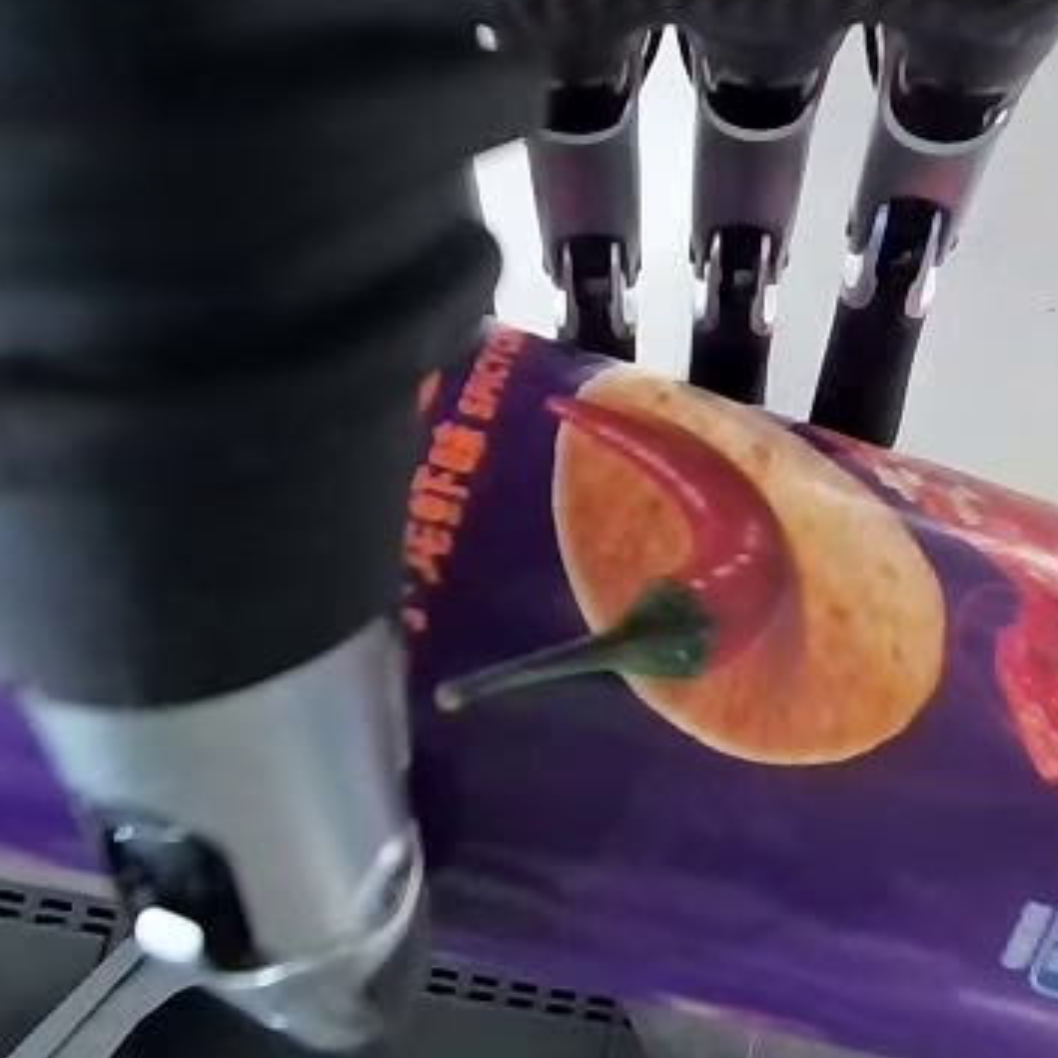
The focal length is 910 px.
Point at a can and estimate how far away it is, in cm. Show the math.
Position in the image: (840, 741)
Edge pixels: (871, 1051), (1029, 498)
Size in pixels = √((1029 - 871)² + (1051 - 498)²) = 575 px
Real size ≈ 6.1 cm
Distance = focal length · real size / size in pixels = 910 · 6.1 / 575 = 9.7 cm
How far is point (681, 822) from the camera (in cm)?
8.5
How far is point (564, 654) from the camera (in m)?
0.085
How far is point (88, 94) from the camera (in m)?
0.041
